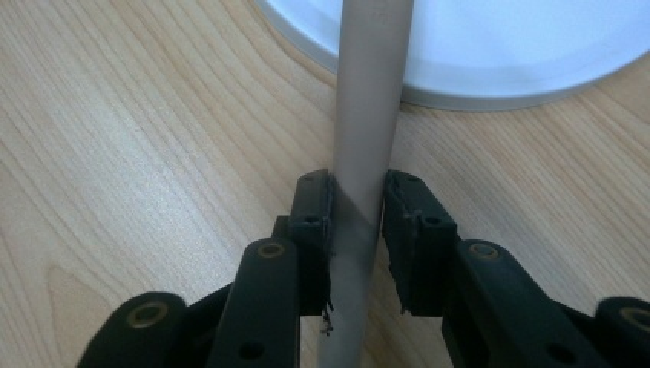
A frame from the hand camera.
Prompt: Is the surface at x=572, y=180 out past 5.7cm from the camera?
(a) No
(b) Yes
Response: (b)

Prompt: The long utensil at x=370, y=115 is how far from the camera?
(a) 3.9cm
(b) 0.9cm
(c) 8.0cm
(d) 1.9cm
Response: (c)

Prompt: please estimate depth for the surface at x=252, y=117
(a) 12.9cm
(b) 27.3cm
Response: (a)

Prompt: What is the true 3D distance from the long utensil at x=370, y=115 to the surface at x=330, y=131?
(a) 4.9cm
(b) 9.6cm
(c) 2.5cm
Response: (a)

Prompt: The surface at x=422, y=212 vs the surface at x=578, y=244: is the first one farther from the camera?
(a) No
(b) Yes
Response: (a)

